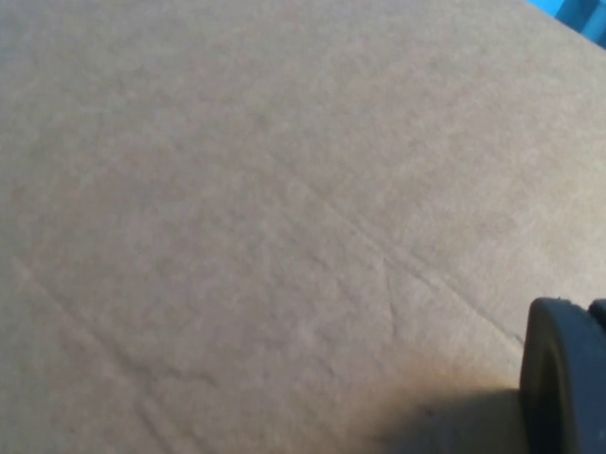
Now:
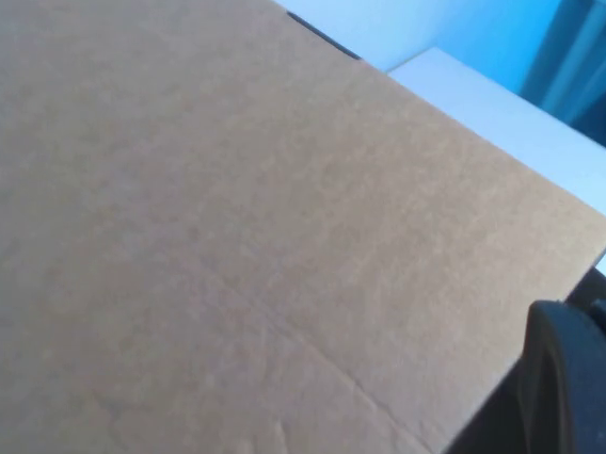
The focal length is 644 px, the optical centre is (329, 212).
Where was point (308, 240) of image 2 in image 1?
[424, 147]
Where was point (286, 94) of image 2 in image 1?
out of view
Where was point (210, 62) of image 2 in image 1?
out of view
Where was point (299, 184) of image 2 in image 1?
[400, 79]
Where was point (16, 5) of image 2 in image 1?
out of view
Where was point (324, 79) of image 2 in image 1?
out of view
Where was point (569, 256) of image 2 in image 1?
out of view
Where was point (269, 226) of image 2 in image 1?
[367, 126]
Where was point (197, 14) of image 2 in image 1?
out of view
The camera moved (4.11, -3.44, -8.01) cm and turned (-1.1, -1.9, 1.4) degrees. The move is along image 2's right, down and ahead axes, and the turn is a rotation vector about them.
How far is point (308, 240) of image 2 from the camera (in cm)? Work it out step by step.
Same point in image 1: (424, 147)
Lens distortion: small
Without the rotation = (424, 147) rotated by (1.1, 1.9, -1.4) degrees = (444, 132)
Disparity in x = 444 - 308 = 136 px
Pixels from centre = 444 - 329 = 115 px
Depth = (focal length * move right - pixels from centre * move ahead) / disparity = (644 * 4.11 - 115 * (-8.01)) / 136 = (2646.84 - (-921.15)) / 136 = 3567.99 / 136 = 26.2 cm
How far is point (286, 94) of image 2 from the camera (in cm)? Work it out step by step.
Same point in image 1: out of view, so can't triangulate
Depth ~ 31.8 cm
